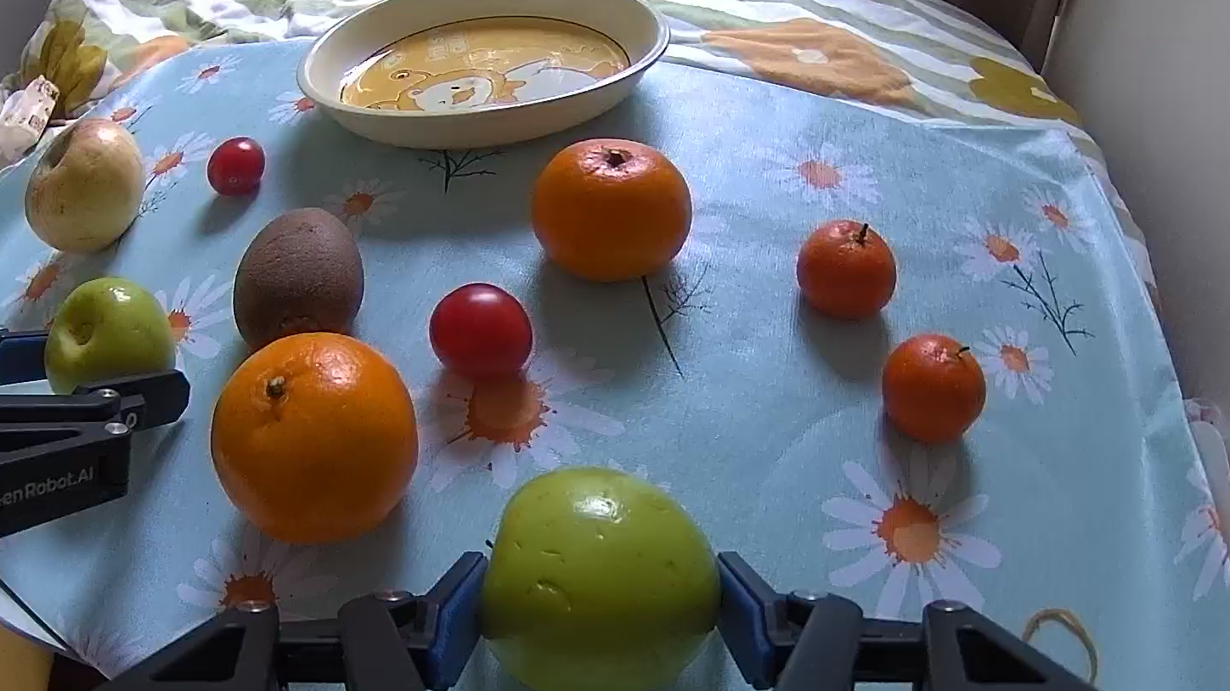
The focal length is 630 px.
Between the glossy red tomato at (476, 328) and the orange at (312, 424), the object deeper in the scene is the glossy red tomato.
The distance from the larger green apple at (599, 604) to the glossy red tomato at (476, 328) is 10.7 centimeters.
From the camera's viewpoint, the farther of the white bowl and the larger green apple at (599, 604) is the white bowl.
